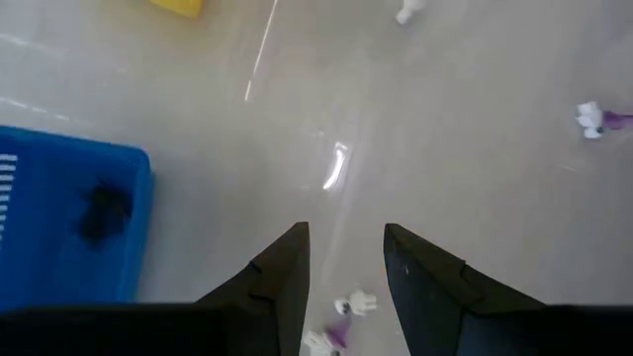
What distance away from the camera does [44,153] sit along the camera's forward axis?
222 millimetres

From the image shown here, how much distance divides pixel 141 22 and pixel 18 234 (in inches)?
7.06

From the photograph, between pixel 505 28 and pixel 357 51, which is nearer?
pixel 357 51

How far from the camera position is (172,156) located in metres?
0.249

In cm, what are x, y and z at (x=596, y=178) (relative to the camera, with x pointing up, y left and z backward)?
(0.3, -27.8, -31.7)

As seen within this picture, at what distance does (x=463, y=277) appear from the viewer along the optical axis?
0.224ft

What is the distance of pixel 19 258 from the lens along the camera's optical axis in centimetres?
22.6

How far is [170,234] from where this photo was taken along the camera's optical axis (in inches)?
9.83

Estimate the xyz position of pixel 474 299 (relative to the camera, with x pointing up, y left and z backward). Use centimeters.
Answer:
(-2.2, -2.9, -6.0)

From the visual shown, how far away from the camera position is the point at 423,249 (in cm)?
8.4

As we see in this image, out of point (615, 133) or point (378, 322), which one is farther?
point (615, 133)

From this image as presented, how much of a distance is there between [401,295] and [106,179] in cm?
23.4

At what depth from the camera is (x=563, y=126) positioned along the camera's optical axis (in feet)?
1.014

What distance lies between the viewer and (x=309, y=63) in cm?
26.6

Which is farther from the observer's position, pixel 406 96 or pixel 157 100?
pixel 406 96

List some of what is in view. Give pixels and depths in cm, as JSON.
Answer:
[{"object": "blue basket", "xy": [59, 227], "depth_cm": 23.2}, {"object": "black trinket", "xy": [104, 209], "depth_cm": 23.5}]

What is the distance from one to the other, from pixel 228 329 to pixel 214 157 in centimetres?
23.4

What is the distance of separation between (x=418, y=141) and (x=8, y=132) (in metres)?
0.284
